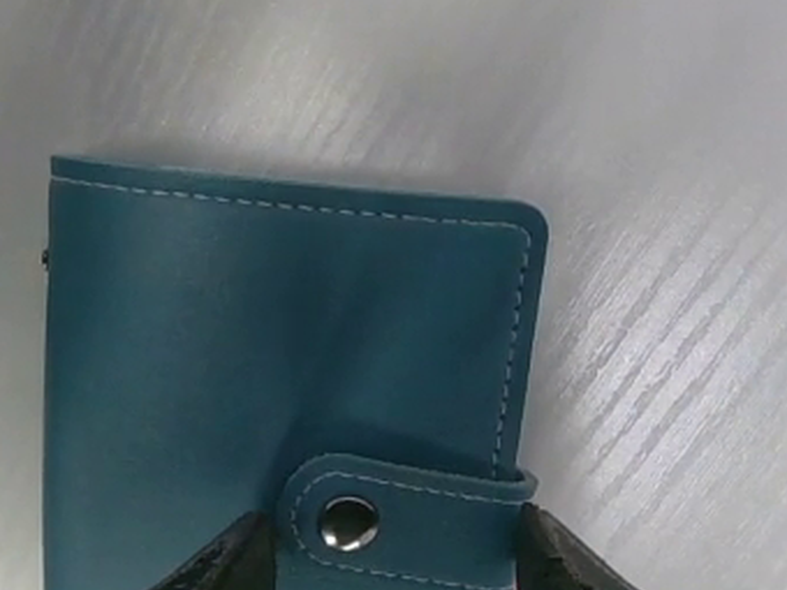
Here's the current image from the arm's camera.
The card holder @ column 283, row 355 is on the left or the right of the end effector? left
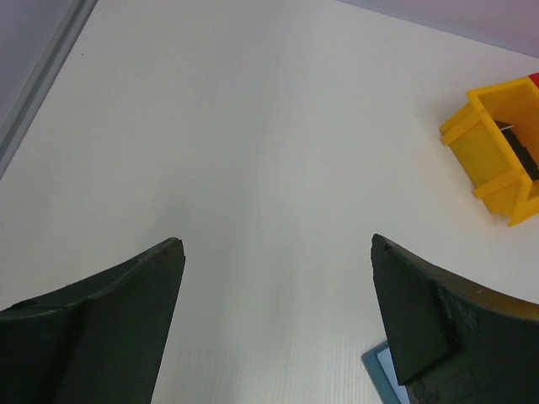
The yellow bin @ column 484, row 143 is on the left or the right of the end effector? right
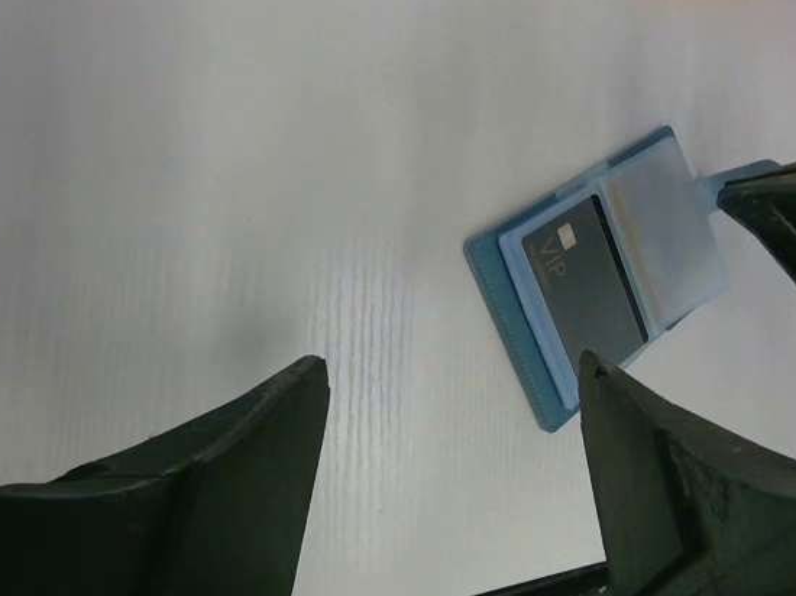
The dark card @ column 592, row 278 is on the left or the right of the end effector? right
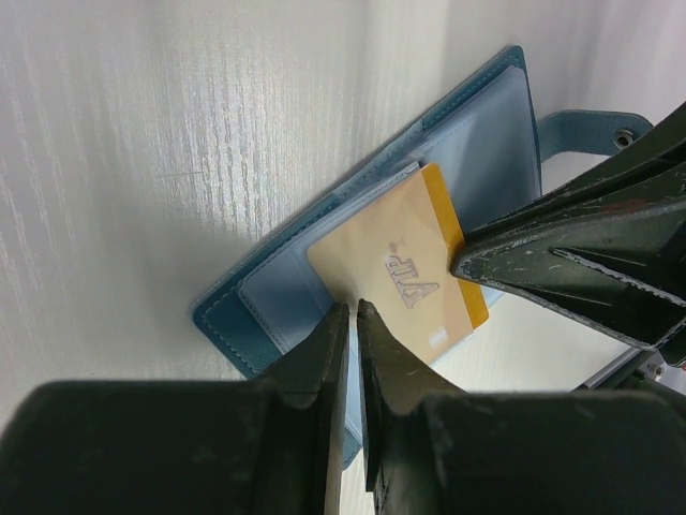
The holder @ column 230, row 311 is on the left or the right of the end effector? left
